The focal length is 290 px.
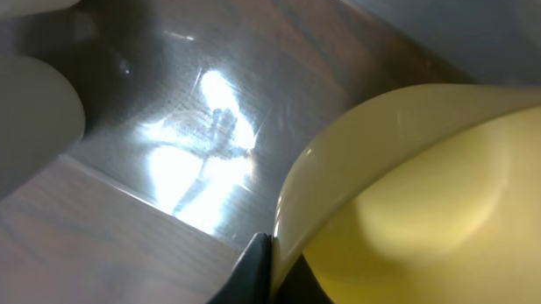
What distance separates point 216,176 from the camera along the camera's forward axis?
0.572 feet

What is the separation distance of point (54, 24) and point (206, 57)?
0.274 feet

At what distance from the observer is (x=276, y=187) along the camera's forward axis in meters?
0.172

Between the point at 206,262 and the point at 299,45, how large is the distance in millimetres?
160

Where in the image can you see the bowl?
(431, 187)

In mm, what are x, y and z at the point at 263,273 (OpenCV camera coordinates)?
(-2, 32, 74)

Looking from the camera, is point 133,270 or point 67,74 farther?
point 133,270

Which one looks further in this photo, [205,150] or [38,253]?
[38,253]

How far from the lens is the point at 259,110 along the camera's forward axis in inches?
6.04

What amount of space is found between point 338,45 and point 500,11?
68mm

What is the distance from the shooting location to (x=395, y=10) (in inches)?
4.93

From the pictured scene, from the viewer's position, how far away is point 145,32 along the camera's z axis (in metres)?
0.144

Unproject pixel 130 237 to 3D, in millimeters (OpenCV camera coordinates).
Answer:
(-102, 63, 207)

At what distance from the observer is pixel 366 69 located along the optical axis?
137mm

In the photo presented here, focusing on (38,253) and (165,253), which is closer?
(165,253)

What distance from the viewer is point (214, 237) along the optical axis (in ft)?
0.641

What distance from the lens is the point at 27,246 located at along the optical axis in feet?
0.744

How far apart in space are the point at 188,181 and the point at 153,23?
9.2 centimetres
